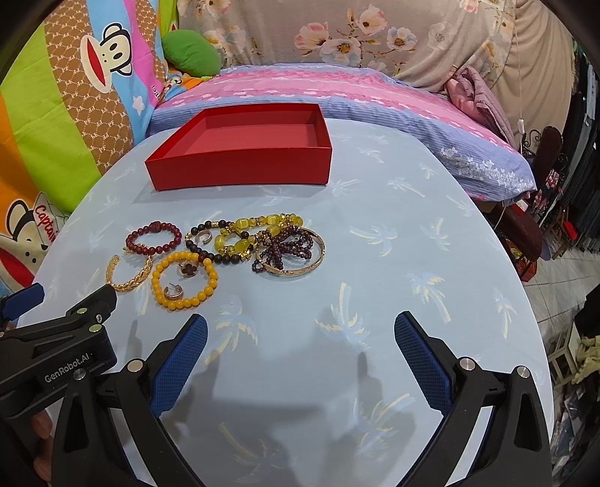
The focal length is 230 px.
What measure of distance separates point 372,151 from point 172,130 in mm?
468

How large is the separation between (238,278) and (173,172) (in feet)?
0.586

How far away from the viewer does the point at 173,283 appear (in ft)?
0.612

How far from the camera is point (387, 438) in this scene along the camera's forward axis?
0.362ft

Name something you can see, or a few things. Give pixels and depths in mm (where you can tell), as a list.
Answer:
- translucent yellow beaded bracelet (254, 232)
- thin gold bangle (300, 262)
- shallow red cardboard box (240, 168): 258 mm
- black-and-gold beaded bracelet (210, 244)

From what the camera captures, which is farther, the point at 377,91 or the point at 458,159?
the point at 377,91

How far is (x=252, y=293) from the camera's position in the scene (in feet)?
0.605

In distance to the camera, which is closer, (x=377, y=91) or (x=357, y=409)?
(x=357, y=409)

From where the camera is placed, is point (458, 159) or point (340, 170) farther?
point (458, 159)

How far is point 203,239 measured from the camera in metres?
0.222

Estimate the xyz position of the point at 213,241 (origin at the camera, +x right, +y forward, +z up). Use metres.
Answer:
(-0.087, 0.221, 0.011)

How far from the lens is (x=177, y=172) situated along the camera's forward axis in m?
0.256

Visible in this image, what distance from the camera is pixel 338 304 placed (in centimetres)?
18.0

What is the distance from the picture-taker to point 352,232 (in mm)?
231

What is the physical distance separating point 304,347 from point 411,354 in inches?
3.30

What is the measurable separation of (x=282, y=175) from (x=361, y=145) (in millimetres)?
190

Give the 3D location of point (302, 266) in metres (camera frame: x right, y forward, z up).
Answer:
(0.001, 0.204, -0.013)

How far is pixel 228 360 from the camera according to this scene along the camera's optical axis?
0.483ft
